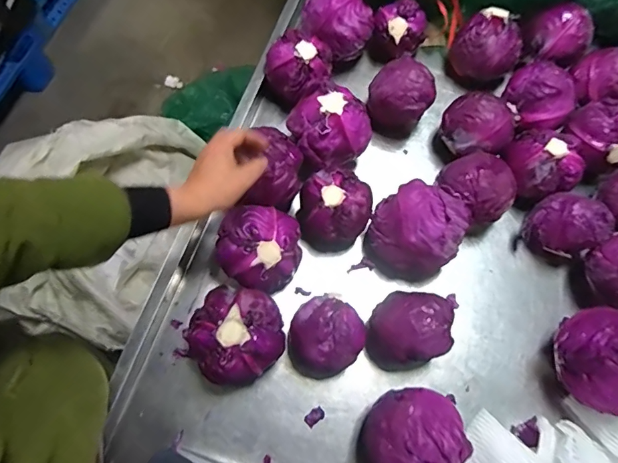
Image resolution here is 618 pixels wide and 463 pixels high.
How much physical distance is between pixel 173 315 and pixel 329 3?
1.852 feet

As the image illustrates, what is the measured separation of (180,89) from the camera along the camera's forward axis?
1.63 metres

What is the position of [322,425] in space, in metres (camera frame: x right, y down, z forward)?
(0.019, 0.270, 0.614)

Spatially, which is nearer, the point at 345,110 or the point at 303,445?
the point at 303,445

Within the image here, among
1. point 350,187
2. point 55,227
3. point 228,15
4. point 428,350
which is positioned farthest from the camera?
point 228,15

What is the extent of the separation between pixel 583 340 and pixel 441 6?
612 mm

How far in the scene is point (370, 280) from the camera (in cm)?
69.2

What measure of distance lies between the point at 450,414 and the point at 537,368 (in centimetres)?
20.0

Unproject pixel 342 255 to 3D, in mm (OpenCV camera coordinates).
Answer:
(53, 39, 705)

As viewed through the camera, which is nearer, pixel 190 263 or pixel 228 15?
pixel 190 263

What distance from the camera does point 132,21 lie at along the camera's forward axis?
1647 millimetres

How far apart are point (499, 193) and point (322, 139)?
10.83 inches

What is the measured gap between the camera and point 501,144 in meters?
0.72

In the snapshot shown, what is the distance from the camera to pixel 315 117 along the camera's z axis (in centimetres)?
67.0

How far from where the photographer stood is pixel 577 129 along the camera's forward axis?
28.35 inches

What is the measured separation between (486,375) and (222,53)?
5.069 feet

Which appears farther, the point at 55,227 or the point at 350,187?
the point at 350,187

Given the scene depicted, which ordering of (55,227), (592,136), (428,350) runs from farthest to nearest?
(592,136) → (428,350) → (55,227)

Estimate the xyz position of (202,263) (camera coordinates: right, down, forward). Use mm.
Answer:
(-165, 50, 687)

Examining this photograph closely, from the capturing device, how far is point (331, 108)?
0.66 metres

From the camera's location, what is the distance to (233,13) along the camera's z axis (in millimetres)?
1782

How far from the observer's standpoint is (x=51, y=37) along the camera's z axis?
5.478ft

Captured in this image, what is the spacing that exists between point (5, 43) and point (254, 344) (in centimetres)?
151.7
